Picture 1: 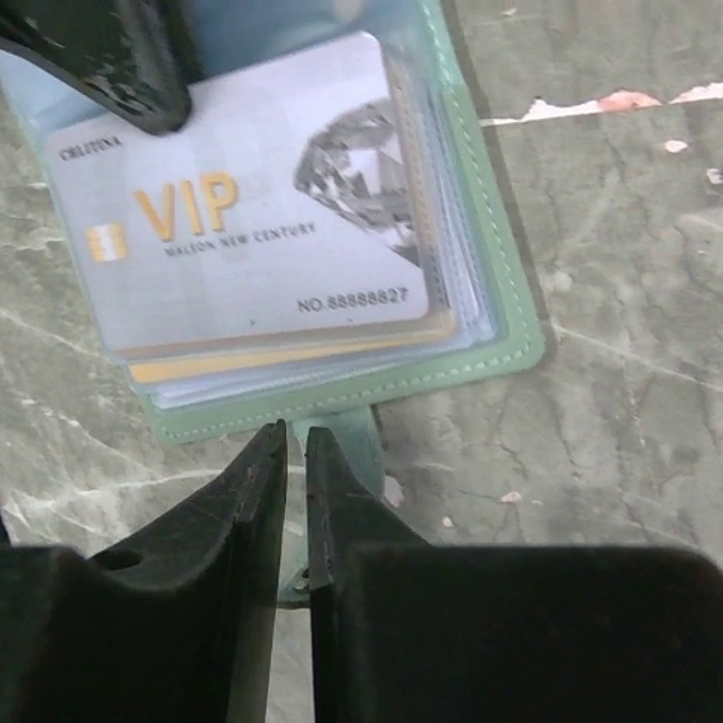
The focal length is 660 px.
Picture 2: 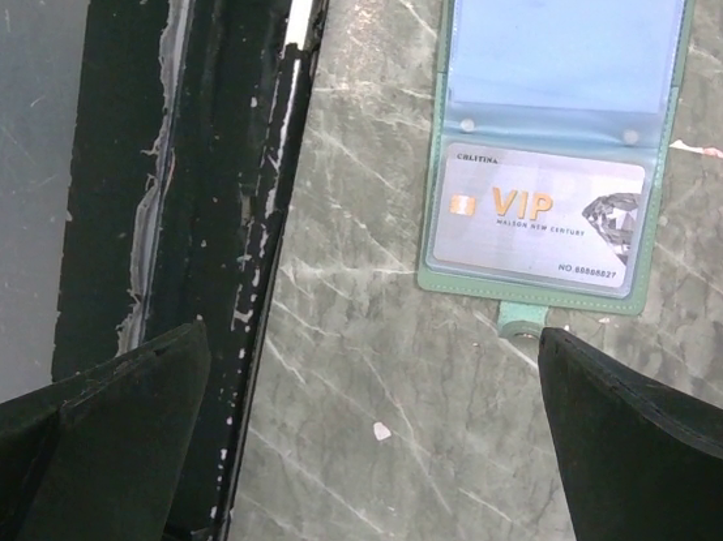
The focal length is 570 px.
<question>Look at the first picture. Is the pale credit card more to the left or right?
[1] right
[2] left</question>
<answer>2</answer>
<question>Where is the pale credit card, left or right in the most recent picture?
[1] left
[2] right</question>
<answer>2</answer>
